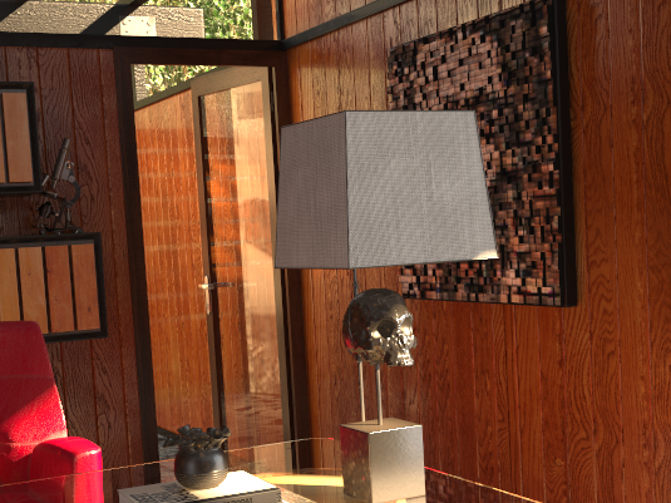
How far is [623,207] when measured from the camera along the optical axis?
9.74ft

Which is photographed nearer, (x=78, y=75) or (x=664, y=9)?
(x=664, y=9)

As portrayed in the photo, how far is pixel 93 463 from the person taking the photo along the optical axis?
107 inches

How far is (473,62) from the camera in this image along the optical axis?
346cm

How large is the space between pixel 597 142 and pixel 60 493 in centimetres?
168

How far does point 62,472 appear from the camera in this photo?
9.10ft

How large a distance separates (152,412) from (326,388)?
724 millimetres

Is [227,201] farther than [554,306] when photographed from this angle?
Yes

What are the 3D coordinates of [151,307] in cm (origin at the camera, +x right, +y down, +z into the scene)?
(-111, 34, 669)

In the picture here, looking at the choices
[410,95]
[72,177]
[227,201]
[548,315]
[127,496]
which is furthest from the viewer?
[227,201]

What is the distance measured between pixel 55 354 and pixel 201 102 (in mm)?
1529

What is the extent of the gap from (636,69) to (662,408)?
0.88 metres

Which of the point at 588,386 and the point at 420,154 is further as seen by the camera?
the point at 588,386

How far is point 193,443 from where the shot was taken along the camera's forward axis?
1975mm

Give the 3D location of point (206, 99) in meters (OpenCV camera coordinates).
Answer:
(-0.60, -0.70, 5.24)

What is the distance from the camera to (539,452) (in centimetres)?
335

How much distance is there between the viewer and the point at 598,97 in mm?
3038

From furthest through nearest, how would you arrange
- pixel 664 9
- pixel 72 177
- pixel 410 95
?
pixel 72 177 > pixel 410 95 > pixel 664 9

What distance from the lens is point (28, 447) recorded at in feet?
10.0

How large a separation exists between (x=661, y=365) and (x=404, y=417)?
1.37m

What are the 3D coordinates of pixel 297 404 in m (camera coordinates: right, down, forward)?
(-0.16, 0.66, 4.78)

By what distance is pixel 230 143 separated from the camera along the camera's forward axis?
5103 mm

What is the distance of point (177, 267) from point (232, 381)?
1191mm
